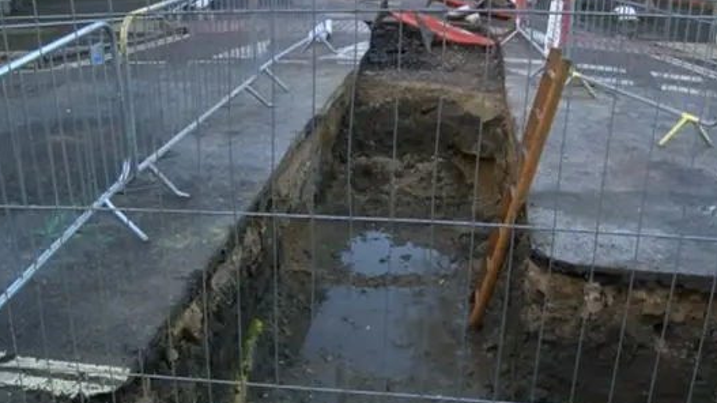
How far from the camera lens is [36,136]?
585cm

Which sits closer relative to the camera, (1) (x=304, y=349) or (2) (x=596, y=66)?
(1) (x=304, y=349)

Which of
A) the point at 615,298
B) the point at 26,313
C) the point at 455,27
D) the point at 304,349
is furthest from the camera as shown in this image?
the point at 455,27

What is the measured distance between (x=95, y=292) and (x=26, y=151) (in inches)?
91.9

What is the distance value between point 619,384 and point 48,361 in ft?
9.86

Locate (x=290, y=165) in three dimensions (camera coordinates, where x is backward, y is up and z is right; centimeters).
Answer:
(-569, 27, -52)

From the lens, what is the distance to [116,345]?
3.18m

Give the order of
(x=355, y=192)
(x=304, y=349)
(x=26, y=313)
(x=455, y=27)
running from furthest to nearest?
(x=455, y=27) → (x=355, y=192) → (x=304, y=349) → (x=26, y=313)

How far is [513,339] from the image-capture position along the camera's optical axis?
4.51 metres

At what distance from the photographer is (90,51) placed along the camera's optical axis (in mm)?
4279

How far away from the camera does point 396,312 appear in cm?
545

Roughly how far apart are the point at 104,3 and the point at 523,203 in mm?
8687

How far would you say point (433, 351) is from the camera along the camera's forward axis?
5.01 m

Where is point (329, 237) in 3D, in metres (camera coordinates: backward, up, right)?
(-6.40, -0.31, -0.24)

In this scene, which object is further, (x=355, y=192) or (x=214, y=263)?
(x=355, y=192)

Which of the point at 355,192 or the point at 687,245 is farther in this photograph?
the point at 355,192

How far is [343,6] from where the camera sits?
11730mm

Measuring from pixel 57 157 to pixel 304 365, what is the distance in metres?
2.33

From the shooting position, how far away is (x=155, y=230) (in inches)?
169

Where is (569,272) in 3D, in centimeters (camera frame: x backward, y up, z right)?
(-407, -39, 114)

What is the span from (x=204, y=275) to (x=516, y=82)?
483 cm

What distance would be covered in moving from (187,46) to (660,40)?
3.92 meters

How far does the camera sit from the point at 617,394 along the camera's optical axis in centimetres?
426
